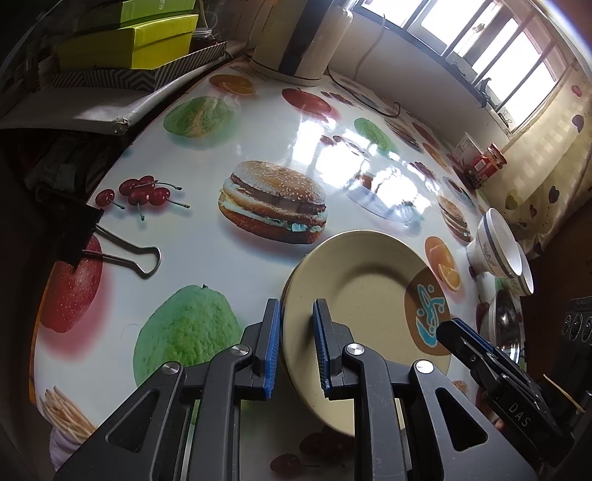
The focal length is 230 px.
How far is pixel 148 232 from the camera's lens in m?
0.14

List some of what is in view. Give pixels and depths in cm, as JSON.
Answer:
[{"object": "food-print tablecloth", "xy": [207, 255], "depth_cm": 15.0}]

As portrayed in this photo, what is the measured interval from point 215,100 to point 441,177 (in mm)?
415

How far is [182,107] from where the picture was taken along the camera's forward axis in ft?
0.68

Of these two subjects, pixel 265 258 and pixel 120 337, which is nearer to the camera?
pixel 120 337

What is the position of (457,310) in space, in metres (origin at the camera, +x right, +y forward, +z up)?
(0.198, 0.218, -0.075)

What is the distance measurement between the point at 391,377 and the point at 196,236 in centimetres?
14.6

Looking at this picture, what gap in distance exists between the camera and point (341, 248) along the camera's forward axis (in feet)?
0.49

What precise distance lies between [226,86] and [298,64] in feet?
0.44

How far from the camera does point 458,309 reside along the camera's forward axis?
219mm

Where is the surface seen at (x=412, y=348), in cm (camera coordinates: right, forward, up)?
(8.7, 14.0, -7.4)

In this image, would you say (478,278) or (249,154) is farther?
(478,278)

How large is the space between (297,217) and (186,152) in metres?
0.12

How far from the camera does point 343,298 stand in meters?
0.14

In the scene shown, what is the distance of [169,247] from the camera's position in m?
0.14

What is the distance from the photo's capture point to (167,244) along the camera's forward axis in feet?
0.47

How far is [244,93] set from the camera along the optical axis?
258 millimetres
